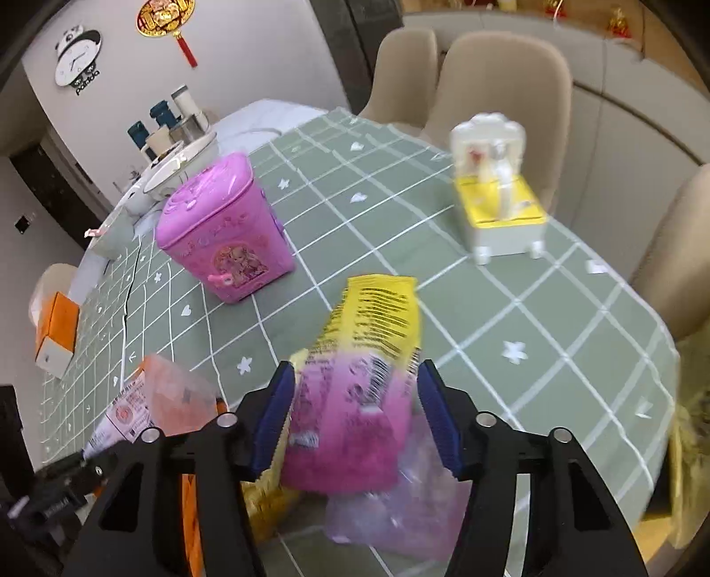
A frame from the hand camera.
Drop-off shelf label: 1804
Estimate the depth separation of the spot at (455,112) relative to the spot at (143,298). Report lengths in centimetres.
35.0
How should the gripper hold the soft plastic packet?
Gently, without squeezing too hard.
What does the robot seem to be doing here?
It seems to be picking up or moving a plastic packet with its gripper.
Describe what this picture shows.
A two-fingered gripper is at a packet above a table with a green checked cloth, where a pink lidded bin and a small white-and-yellow object also stand, with beige chairs around.
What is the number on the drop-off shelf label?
The drop-off shelf label is 1804.
Compute the depth difference, the spot at (124,241) minus the spot at (433,333). Report lengths in centimetres.
23.0
the pink-and-yellow packet at (355,400) or the spot at (270,262) nearer to camera
pink-and-yellow packet at (355,400)
